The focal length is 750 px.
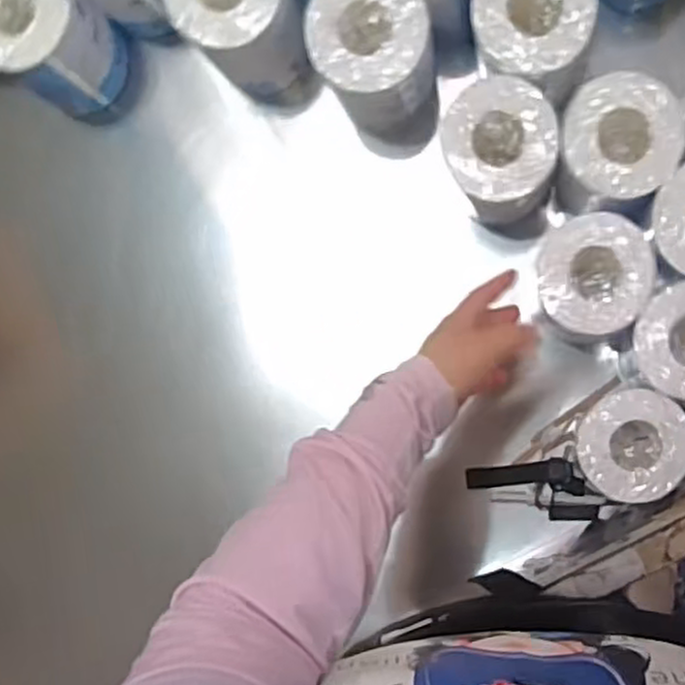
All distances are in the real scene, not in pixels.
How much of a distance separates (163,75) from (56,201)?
0.586 ft

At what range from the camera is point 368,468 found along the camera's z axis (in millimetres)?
465

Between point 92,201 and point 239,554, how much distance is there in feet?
1.880

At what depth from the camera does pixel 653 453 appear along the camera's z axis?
0.606 metres

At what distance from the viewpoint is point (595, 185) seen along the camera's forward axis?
2.086ft

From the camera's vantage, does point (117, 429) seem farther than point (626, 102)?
Yes

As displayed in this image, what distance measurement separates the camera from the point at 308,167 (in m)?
0.844

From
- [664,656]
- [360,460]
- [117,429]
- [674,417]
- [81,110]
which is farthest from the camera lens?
[117,429]

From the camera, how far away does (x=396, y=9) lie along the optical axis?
68.2 cm

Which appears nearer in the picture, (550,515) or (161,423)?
(550,515)

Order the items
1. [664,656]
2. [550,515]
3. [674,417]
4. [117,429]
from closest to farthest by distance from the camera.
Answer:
[664,656] < [674,417] < [550,515] < [117,429]

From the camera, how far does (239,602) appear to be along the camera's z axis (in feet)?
1.283

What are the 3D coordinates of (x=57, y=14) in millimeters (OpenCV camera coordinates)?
(-229, -261, 747)

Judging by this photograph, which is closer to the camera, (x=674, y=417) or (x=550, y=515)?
(x=674, y=417)

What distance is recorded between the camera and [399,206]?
84.8 centimetres

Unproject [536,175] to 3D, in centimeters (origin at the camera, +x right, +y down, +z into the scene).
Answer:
(16.6, -13.4, 65.5)

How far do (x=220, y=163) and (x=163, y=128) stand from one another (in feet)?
0.222

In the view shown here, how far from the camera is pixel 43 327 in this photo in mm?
917

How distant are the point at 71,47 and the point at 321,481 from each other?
522 millimetres

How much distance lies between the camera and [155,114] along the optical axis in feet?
2.811

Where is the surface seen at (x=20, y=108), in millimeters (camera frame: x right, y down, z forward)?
(-314, -220, 885)

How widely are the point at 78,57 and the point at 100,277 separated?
215mm

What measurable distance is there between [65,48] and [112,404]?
0.359 meters
